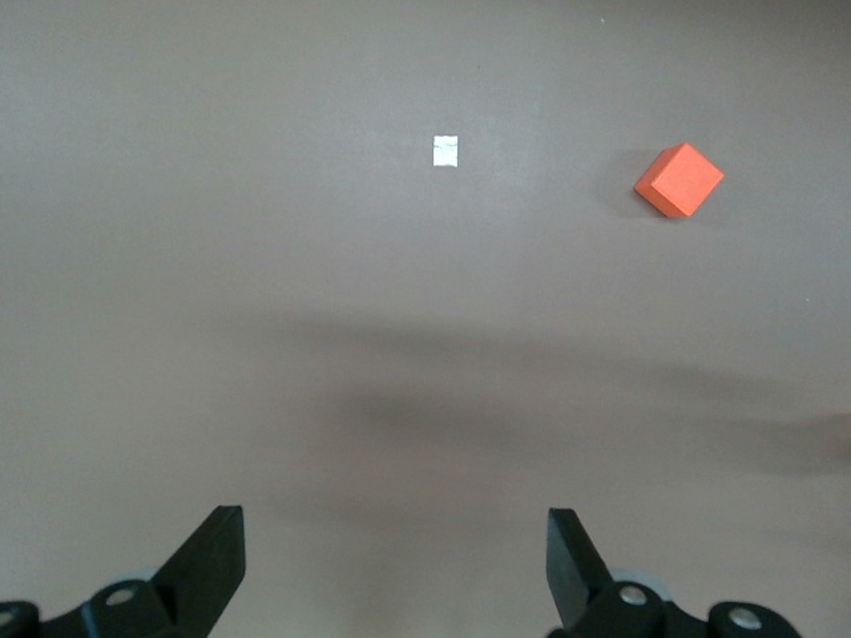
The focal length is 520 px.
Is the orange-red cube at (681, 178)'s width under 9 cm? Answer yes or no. yes
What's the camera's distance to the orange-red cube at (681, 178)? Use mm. Maybe 472 mm.
